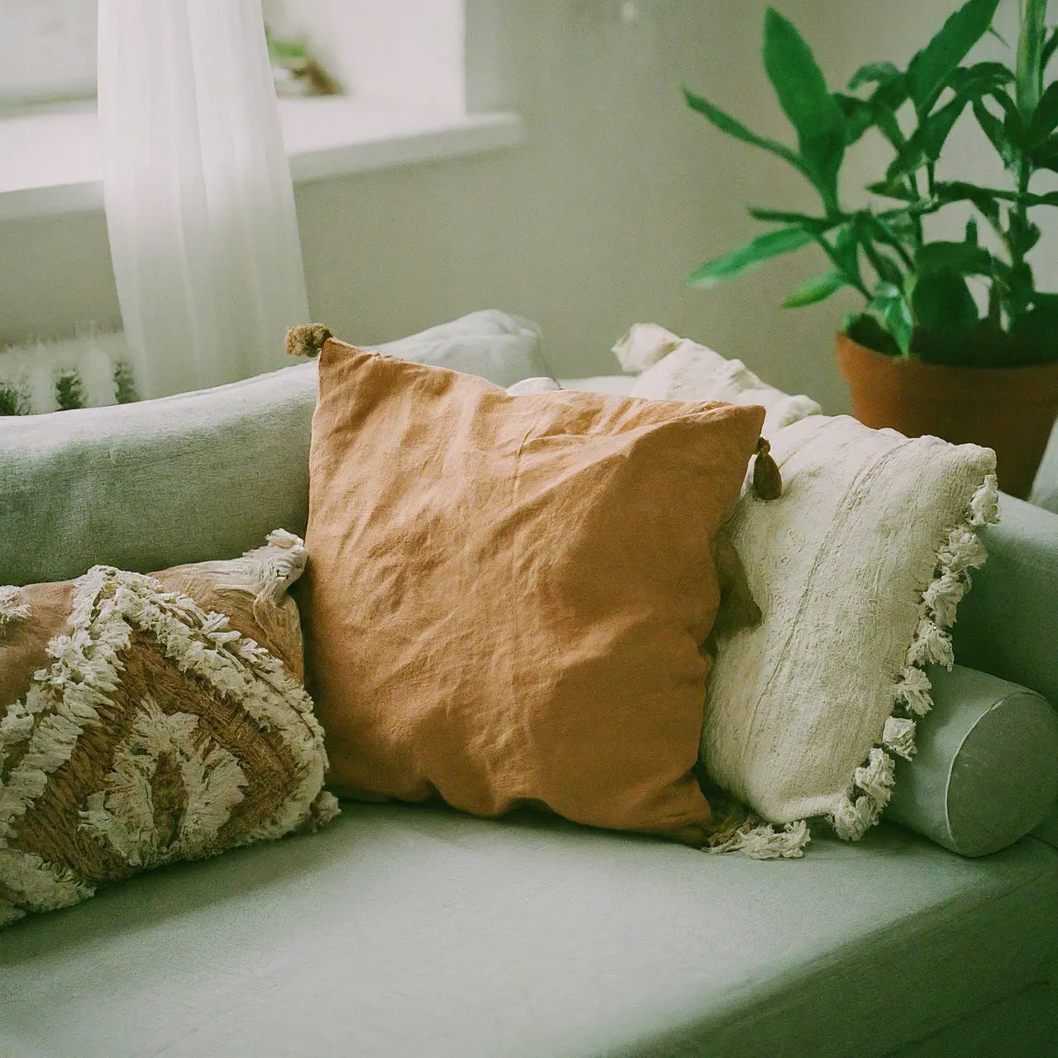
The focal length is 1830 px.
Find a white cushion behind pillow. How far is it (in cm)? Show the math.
Location: (702, 377)
Edges: (616, 345), (819, 412)
Apparent size = sqrt((819 - 616)^2 + (412 - 345)^2) = 214 px
Real size: about 23.6 cm
Depth = focal length * real size / apparent size = 1830 * 23.6 / 214 = 201.8 cm
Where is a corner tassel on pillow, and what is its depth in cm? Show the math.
Location: (766, 473)
Edges: (762, 437), (769, 498)
Apparent size = sqrt((769 - 762)^2 + (498 - 437)^2) = 61 px
Real size: about 6.0 cm
Depth = focal length * real size / apparent size = 1830 * 6.0 / 61 = 180.0 cm
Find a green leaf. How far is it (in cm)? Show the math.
Location: (804, 102)
Edges: (770, 7), (836, 204)
Apparent size = sqrt((836 - 770)^2 + (204 - 7)^2) = 208 px
Real size: about 23.6 cm
Depth = focal length * real size / apparent size = 1830 * 23.6 / 208 = 207.6 cm
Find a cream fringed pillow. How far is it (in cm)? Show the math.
Location: (831, 600)
Edges: (797, 854), (831, 418)
Apparent size = sqrt((831 - 797)^2 + (854 - 418)^2) = 437 px
Real size: about 41.2 cm
Depth = focal length * real size / apparent size = 1830 * 41.2 / 437 = 172.5 cm
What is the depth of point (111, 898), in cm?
172.6
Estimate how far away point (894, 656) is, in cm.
170.4
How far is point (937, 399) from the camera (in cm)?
216.0
